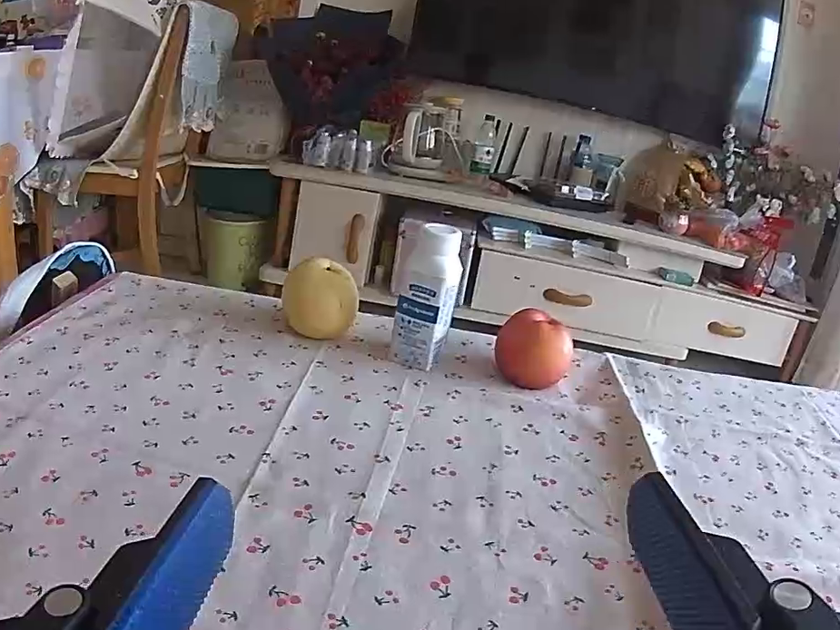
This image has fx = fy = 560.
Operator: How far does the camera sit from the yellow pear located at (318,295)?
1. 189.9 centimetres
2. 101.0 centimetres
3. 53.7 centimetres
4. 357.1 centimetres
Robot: 3
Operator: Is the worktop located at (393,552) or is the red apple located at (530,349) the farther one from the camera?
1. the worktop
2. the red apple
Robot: 2
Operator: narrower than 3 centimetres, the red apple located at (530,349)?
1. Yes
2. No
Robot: 2
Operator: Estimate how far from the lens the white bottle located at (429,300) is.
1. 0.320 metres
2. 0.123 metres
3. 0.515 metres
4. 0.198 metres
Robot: 3
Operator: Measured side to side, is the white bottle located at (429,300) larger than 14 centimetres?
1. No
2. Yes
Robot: 1
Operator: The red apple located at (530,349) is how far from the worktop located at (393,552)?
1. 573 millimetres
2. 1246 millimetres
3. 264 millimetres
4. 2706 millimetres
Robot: 3
